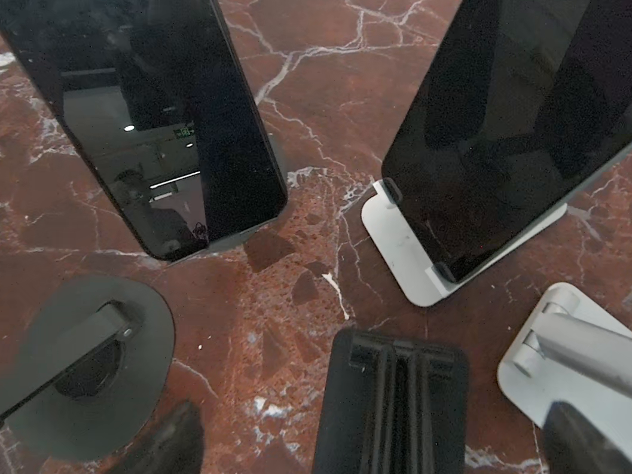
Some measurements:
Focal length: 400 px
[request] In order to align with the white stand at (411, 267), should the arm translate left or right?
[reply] Right, as far as I can tell.
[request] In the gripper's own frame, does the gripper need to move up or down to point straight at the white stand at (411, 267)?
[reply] It's down in the gripper's frame.
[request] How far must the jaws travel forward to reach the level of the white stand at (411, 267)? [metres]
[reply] About 0.119 metres along the axis.
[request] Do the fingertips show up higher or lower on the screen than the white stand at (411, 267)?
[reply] In the frame, the fingertips appear lower than the white stand at (411, 267).
